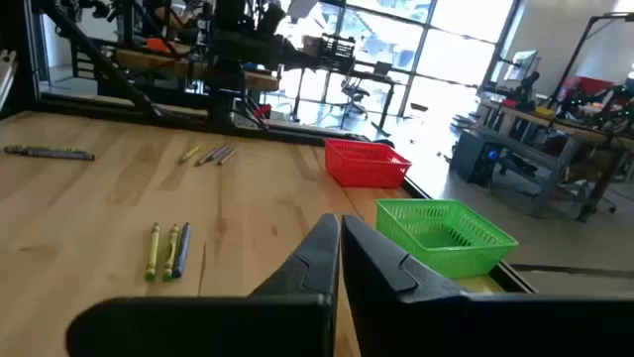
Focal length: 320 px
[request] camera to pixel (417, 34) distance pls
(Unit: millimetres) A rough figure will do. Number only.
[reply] 4191
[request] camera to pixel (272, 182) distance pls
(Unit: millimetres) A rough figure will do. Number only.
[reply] 549
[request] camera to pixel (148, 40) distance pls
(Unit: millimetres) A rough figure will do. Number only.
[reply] 1669
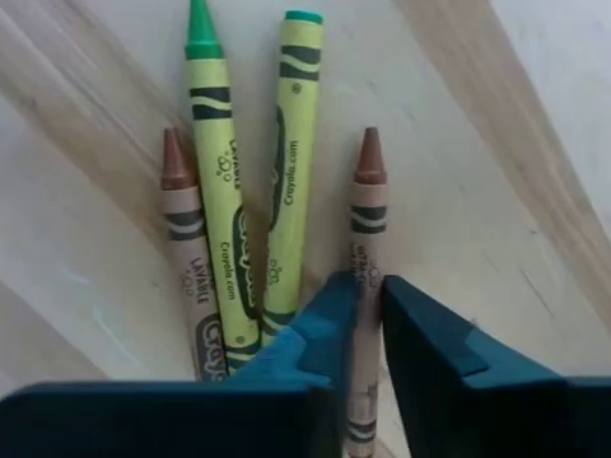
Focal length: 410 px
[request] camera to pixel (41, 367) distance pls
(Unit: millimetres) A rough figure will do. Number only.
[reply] 105
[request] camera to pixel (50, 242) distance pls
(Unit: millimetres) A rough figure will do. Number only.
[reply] 96
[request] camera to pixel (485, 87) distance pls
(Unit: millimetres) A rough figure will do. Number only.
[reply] 94
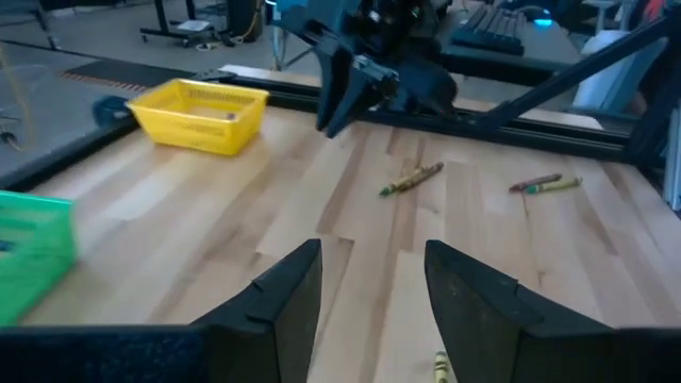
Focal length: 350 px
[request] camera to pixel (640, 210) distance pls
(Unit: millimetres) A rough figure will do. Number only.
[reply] 414
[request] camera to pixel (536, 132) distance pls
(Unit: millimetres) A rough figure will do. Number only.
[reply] 530
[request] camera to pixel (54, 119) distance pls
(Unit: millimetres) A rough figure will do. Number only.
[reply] 2247
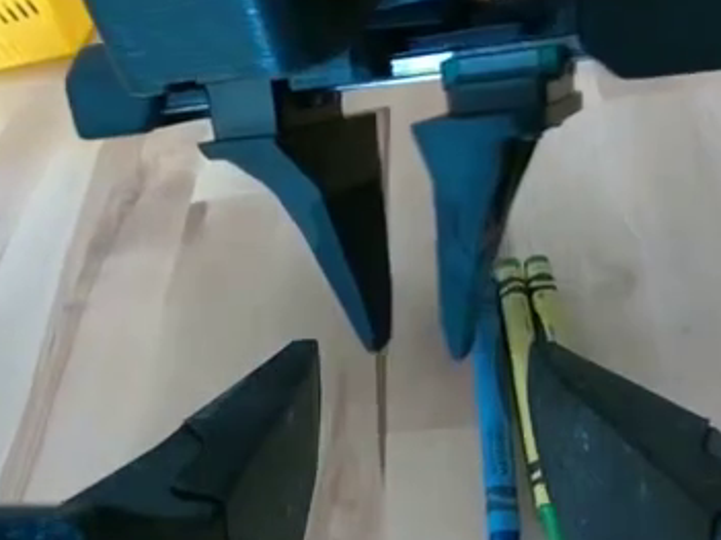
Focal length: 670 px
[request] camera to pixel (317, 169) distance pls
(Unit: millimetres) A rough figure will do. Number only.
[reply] 184
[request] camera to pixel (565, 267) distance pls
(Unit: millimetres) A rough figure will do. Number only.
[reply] 219
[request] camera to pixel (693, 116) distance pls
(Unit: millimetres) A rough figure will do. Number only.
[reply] 247
